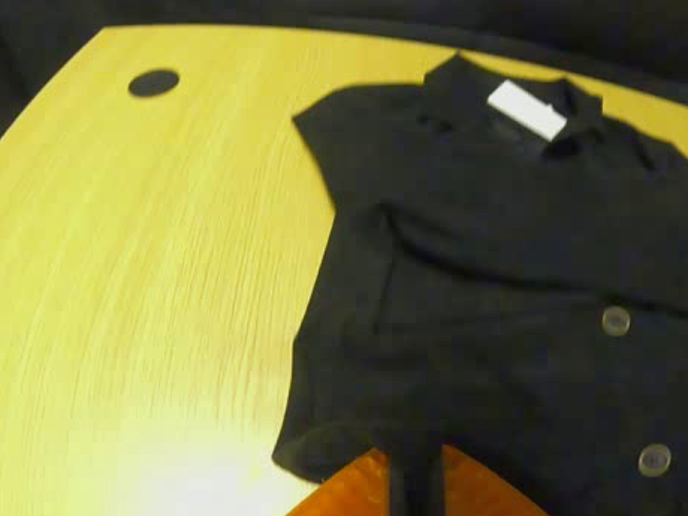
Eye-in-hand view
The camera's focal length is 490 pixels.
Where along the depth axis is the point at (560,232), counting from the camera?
31.9 cm.

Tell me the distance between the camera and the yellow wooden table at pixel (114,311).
27.6 cm.

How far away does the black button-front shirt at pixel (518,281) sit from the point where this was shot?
29.5 cm.

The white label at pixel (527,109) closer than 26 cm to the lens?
No.

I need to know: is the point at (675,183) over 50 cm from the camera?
No.

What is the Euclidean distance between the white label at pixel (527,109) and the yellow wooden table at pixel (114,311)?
41.0 cm.

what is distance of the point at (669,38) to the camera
52.2 cm.

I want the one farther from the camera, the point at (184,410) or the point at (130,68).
The point at (130,68).

